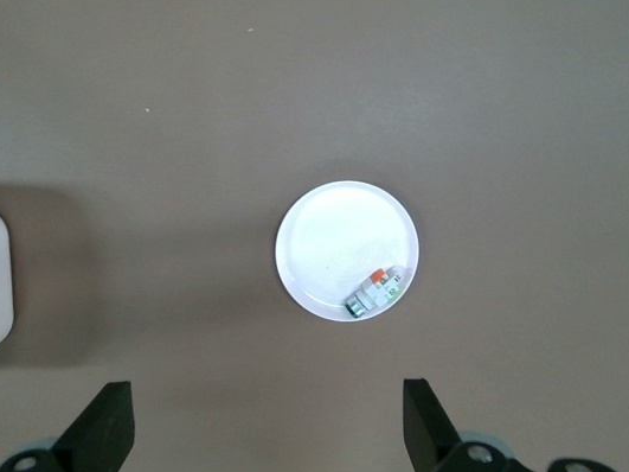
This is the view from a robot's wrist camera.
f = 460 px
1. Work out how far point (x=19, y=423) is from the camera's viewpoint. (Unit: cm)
64.3
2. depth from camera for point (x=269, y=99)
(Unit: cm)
58.1
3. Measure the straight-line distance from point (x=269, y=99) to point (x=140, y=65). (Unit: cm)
17.1
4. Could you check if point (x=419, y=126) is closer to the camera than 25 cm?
no
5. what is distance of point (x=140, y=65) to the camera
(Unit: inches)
22.5
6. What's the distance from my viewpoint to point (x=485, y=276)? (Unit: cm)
62.1
